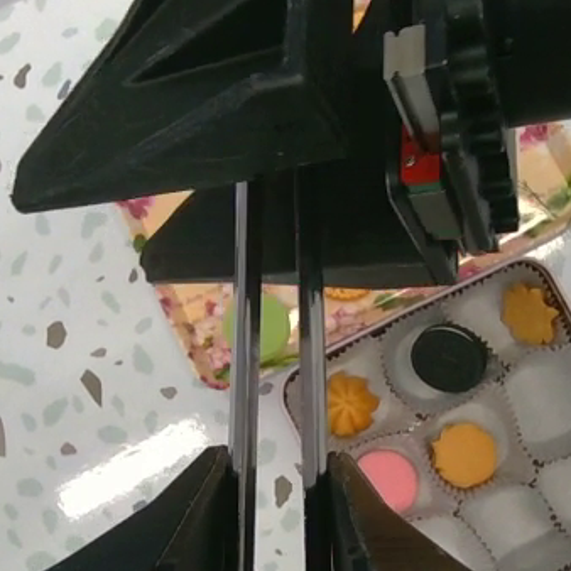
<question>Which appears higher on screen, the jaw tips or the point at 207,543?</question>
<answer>The jaw tips.</answer>
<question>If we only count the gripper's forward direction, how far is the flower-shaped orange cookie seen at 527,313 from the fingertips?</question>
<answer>8.4 inches.</answer>
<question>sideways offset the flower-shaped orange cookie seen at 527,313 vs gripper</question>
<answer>Right: 5.7 inches.</answer>
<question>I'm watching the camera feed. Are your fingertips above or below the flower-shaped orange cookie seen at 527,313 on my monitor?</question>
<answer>Below.</answer>
